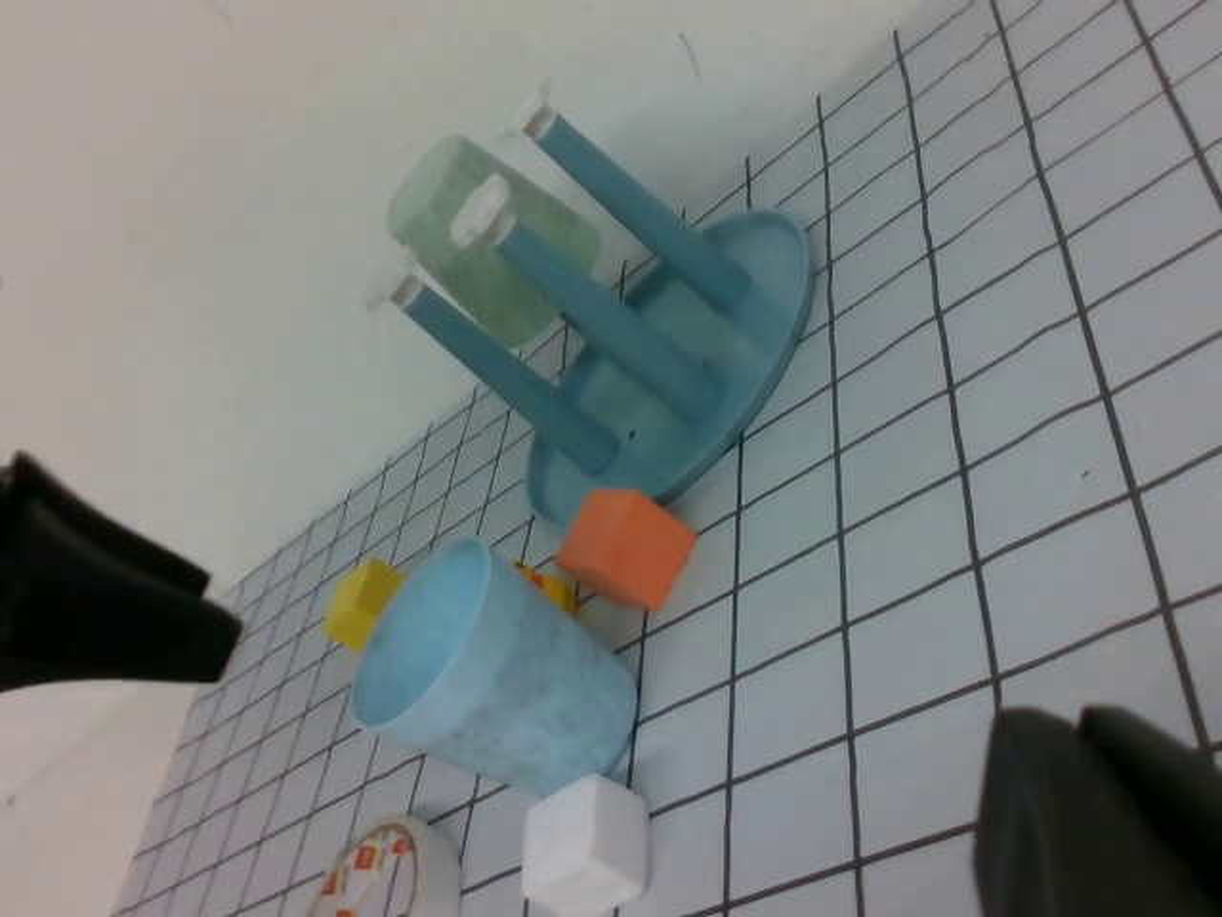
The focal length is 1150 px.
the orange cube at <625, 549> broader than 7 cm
No

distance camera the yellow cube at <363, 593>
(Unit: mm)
It's 562 mm away.

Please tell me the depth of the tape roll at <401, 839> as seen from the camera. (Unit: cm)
I'd estimate 43.4 cm.

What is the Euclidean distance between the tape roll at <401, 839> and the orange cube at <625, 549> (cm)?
Roughly 13.9 cm in a straight line.

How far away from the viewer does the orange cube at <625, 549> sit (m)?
0.416 m or so.

